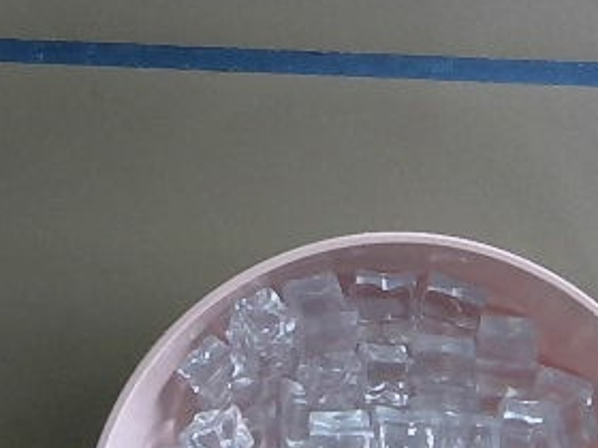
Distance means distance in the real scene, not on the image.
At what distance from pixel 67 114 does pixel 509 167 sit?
186 mm

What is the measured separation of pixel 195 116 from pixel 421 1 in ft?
0.348

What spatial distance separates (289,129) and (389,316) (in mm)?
94

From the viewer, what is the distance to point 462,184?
0.412 m

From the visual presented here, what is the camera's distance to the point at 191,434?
1.189 ft

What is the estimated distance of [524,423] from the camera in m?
0.364

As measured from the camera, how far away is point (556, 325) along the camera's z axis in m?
0.351

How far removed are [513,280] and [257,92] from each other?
13.8cm

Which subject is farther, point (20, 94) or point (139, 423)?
point (20, 94)

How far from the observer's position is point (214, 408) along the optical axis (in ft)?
1.188

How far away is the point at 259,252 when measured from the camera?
0.413m

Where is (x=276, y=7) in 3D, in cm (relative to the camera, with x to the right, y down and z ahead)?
(-0.9, -9.1, 40.8)

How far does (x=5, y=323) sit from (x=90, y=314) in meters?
0.036

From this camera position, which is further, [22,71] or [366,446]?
[22,71]

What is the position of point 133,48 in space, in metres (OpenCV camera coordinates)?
(-0.069, -0.074, 0.408)

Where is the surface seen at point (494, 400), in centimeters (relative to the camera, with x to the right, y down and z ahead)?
(7.1, 6.4, 36.5)

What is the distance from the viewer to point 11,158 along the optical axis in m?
0.410

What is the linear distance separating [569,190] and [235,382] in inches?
6.34

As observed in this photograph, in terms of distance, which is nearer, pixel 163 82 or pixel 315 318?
pixel 315 318

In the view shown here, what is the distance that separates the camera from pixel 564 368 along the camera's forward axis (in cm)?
36.6

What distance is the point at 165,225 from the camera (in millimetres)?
412
